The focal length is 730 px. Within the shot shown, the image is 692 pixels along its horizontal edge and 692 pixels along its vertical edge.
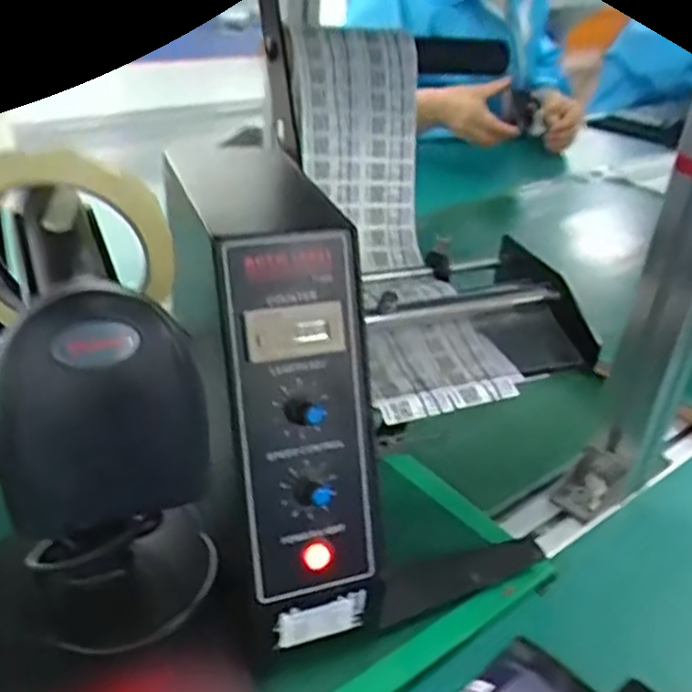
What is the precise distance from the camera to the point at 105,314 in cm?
23.2

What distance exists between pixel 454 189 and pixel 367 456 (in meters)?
1.030

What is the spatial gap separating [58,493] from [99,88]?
122.1cm

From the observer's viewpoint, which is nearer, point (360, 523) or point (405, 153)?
point (360, 523)

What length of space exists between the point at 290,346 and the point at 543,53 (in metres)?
1.222

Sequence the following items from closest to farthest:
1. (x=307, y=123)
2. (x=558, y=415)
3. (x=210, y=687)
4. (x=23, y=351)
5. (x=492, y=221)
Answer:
(x=23, y=351)
(x=210, y=687)
(x=307, y=123)
(x=558, y=415)
(x=492, y=221)

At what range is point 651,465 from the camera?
55.5 centimetres

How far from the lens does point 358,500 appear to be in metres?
0.372

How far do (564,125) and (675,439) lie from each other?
0.740 meters

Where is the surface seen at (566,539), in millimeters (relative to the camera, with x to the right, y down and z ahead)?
(161, 142, 537)

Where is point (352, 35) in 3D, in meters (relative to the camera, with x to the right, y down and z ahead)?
(0.004, -0.190, 0.449)

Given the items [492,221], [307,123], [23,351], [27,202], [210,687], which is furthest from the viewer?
[492,221]

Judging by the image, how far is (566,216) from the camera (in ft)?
4.634

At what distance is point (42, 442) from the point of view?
0.228 meters

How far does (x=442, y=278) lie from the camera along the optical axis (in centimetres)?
46.1

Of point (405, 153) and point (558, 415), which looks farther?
point (558, 415)

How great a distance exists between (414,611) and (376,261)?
0.213 metres

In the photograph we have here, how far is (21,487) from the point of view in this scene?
0.233m

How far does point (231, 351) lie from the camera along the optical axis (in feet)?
1.122

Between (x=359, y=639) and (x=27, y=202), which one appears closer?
(x=27, y=202)

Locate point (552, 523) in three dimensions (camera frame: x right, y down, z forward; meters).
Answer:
(0.154, 0.132, 0.546)

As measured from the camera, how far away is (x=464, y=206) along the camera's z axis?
1.328 m

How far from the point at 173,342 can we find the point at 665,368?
1.156 ft
